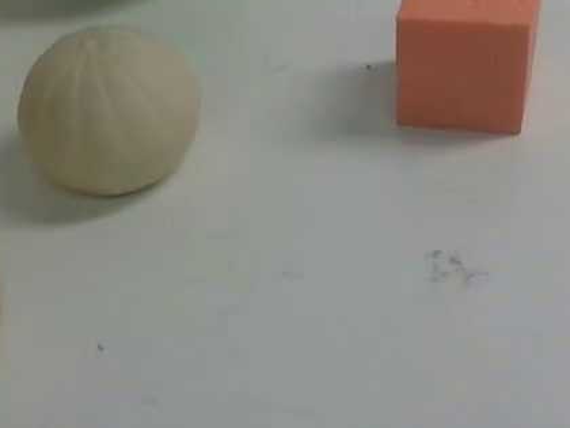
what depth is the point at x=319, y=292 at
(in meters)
It's about 0.304 m away.
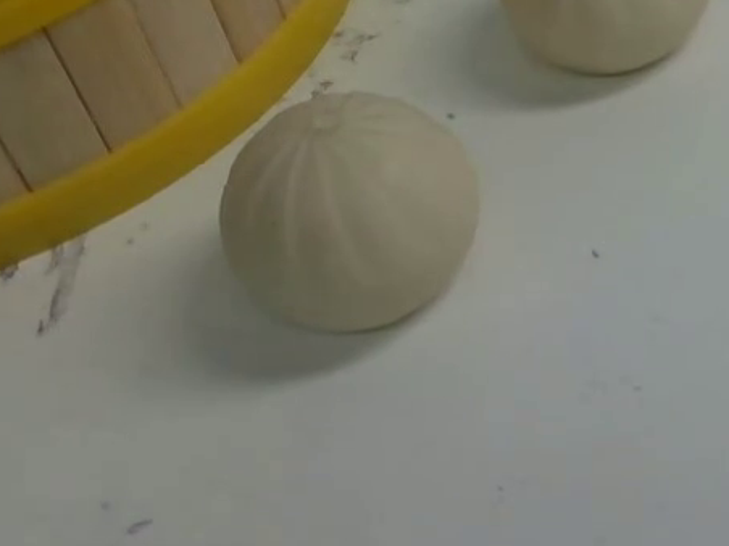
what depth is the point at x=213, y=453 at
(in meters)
It's about 0.295 m away.
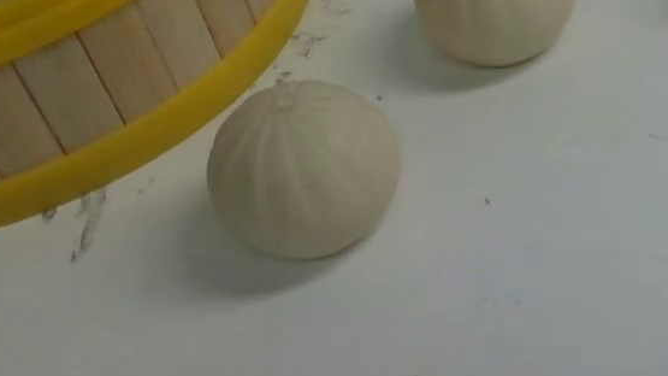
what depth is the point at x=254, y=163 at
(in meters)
It's about 0.289 m away.
